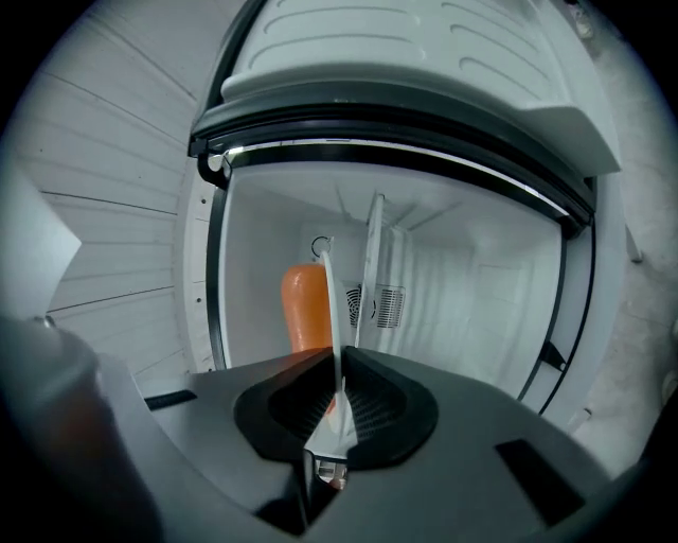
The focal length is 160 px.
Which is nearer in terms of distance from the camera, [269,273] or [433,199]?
[433,199]

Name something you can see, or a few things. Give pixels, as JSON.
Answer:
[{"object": "sausage", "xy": [306, 309]}, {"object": "plate", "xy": [334, 299]}]

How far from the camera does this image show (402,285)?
0.330 metres

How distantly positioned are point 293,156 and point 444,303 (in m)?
0.385

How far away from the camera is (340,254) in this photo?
1.099ft

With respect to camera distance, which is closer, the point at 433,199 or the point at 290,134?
the point at 290,134

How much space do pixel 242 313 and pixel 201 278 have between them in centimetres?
206.0

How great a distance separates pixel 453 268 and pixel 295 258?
346 mm

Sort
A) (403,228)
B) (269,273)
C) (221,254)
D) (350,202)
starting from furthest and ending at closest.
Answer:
(403,228) > (269,273) > (350,202) > (221,254)

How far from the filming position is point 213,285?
0.145 metres

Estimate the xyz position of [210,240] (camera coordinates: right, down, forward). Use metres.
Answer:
(-0.142, -0.033, 0.142)

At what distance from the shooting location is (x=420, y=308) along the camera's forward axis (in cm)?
33.1

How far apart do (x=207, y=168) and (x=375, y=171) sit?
16.6 cm

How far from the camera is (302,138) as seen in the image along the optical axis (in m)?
0.101

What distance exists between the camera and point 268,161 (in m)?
0.130

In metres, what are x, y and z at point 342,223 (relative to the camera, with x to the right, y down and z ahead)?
(0.002, -0.092, 0.303)

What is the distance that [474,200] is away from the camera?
12.9 cm

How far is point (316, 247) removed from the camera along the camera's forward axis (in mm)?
337
